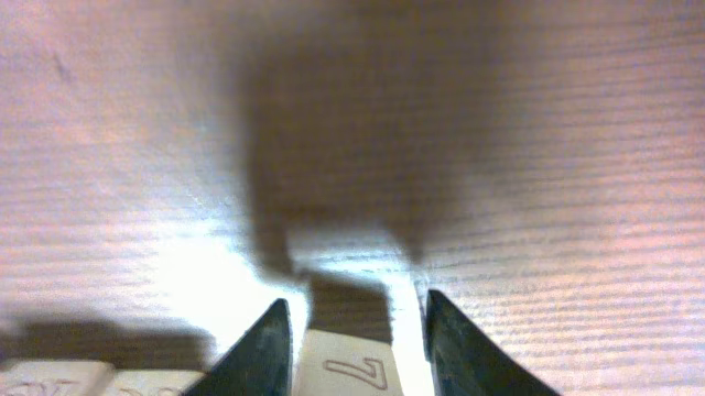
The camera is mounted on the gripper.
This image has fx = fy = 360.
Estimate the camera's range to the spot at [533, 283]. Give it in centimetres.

In camera coordinates, the spot at [533, 283] has a depth of 11.3 cm.

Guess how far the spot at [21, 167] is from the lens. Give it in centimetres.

Relative to the camera, the spot at [21, 167] sits at a depth of 9.6 cm.

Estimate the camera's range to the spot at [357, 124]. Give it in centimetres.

The spot at [357, 124] has a depth from the camera of 9.7 cm.

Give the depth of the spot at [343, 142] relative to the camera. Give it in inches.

The spot at [343, 142] has a depth from the camera of 3.9 in.

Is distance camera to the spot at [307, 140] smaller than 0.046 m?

No.

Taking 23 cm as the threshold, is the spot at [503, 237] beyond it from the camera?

No.

